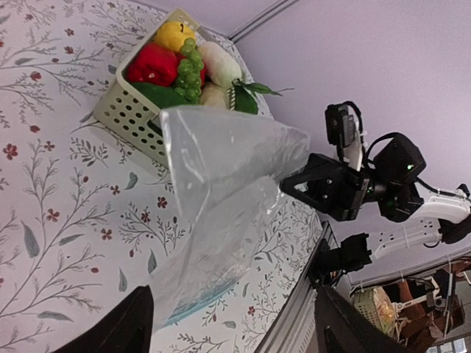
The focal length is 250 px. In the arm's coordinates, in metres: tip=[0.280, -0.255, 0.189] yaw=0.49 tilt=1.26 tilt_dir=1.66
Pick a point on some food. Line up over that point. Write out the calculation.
Food: at (172, 34)
Spot straight below the gripper: (85, 300)
Offset right in the picture ≈ -0.019 m, after correcting for the viewing angle (in raw pixels, the point is right of the landing spot)
Offset up in the picture ≈ 0.401 m
Picture right, in the arm's axes = (cos(yaw), sin(yaw)) = (cos(0.49), sin(0.49)) = (0.882, 0.471)
Picture up, in the arm's axes = (-sin(yaw), cos(yaw)) = (-0.471, 0.882)
Move = offset right · picture right + offset up · picture up = -0.019 · (0.882, 0.471) + 0.401 · (-0.471, 0.882) = (-0.206, 0.345) m
Target = tip + move = (0.280, -0.255) + (-0.206, 0.345) = (0.074, 0.090) m
Length of the move = √((-0.206)² + 0.345²) = 0.402 m
Already lined up (within 0.02 m)? 0.402 ≥ 0.02, so no
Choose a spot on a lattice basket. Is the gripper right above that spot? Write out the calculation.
Lattice basket: at (123, 109)
Spot straight below the gripper: (85, 300)
Offset right in the picture ≈ -0.032 m, after correcting for the viewing angle (in raw pixels, the point is right of the landing spot)
Offset up in the picture ≈ 0.199 m
Picture right, in the arm's axes = (cos(yaw), sin(yaw)) = (cos(0.49), sin(0.49)) = (0.882, 0.471)
Picture up, in the arm's axes = (-sin(yaw), cos(yaw)) = (-0.471, 0.882)
Move = offset right · picture right + offset up · picture up = -0.032 · (0.882, 0.471) + 0.199 · (-0.471, 0.882) = (-0.122, 0.160) m
Target = tip + move = (0.280, -0.255) + (-0.122, 0.160) = (0.158, -0.095) m
Length of the move = √((-0.122)² + 0.160²) = 0.201 m
Lined up (within 0.02 m)? 0.201 ≥ 0.02, so no
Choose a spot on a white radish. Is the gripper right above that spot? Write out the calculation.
White radish: at (223, 68)
Spot straight below the gripper: (85, 300)
Offset right in the picture ≈ 0.078 m
Offset up in the picture ≈ 0.364 m
Picture right, in the arm's axes = (cos(yaw), sin(yaw)) = (cos(0.49), sin(0.49)) = (0.882, 0.471)
Picture up, in the arm's axes = (-sin(yaw), cos(yaw)) = (-0.471, 0.882)
Move = offset right · picture right + offset up · picture up = 0.078 · (0.882, 0.471) + 0.364 · (-0.471, 0.882) = (-0.103, 0.358) m
Target = tip + move = (0.280, -0.255) + (-0.103, 0.358) = (0.177, 0.103) m
Length of the move = √((-0.103)² + 0.358²) = 0.373 m
Lined up (within 0.02 m)? 0.373 ≥ 0.02, so no
